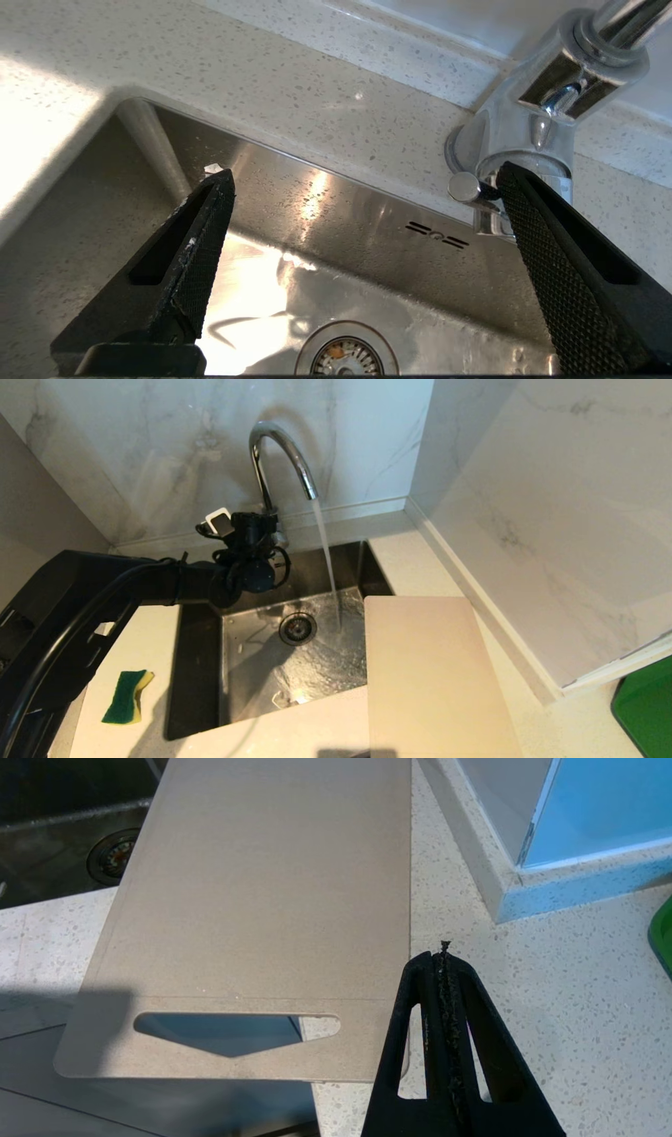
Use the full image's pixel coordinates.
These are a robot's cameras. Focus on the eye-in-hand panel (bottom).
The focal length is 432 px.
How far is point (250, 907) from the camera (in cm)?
36.0
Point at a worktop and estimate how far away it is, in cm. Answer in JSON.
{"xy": [571, 1041], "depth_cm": 30.5}
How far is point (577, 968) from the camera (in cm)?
33.4
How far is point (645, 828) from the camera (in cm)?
31.7
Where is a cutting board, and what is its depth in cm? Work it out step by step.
Location: (260, 907)
Edge pixels: (112, 905), (409, 911)
Size in the image = sqrt((409 - 112)^2 + (911 - 905)^2) = 297 px
Actual size: about 25.4 cm
Distance from the camera = focal length * actual size / size in the image = 432 * 25.4 / 297 = 36.9 cm
